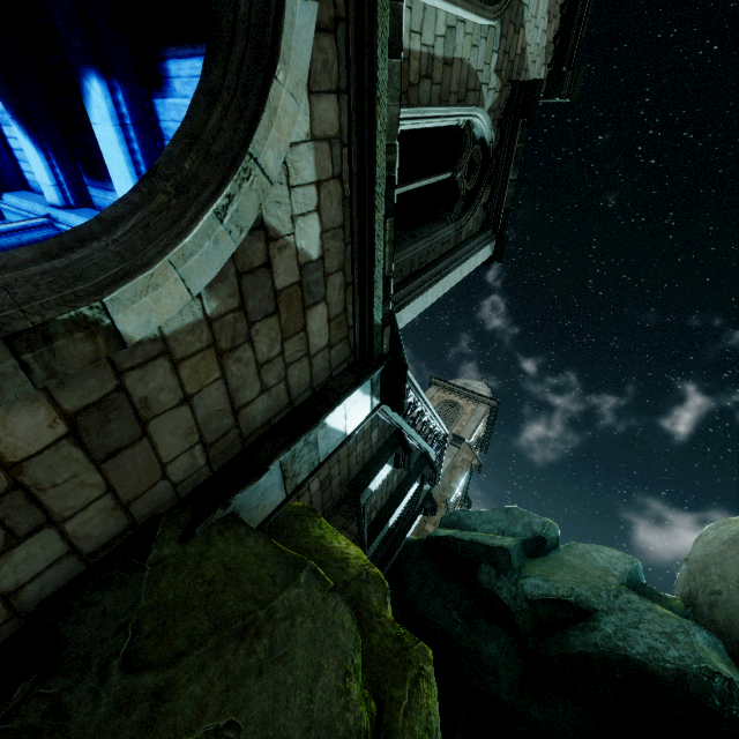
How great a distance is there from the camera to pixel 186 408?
277 centimetres

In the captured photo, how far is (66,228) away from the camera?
23.1 ft

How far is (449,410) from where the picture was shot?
91.7ft

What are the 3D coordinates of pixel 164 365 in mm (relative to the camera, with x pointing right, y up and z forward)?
(-1393, 27, 2512)

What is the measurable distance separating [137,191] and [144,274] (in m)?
0.54

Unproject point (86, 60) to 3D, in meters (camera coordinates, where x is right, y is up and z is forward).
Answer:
(-3.65, 3.98, 4.76)

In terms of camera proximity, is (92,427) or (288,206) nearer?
(92,427)

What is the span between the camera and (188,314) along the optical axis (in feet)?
8.30

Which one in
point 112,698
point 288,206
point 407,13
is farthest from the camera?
point 407,13

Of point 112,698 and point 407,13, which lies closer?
point 112,698

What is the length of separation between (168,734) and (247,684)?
1.46 feet

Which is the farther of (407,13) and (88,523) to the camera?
(407,13)

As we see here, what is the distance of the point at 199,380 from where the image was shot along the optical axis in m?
2.79

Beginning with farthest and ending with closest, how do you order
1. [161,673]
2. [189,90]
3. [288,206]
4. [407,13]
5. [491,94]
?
1. [491,94]
2. [189,90]
3. [407,13]
4. [288,206]
5. [161,673]

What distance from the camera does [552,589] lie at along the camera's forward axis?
35.1 feet

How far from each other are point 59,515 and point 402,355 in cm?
349

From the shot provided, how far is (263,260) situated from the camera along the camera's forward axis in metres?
2.93

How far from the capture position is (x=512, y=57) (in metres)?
7.36

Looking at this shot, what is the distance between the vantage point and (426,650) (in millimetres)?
3334

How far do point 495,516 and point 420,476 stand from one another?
3129mm

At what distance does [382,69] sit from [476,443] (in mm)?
28021

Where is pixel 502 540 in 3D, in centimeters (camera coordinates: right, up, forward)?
(437, -562, 1212)

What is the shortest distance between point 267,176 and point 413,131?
7.77m
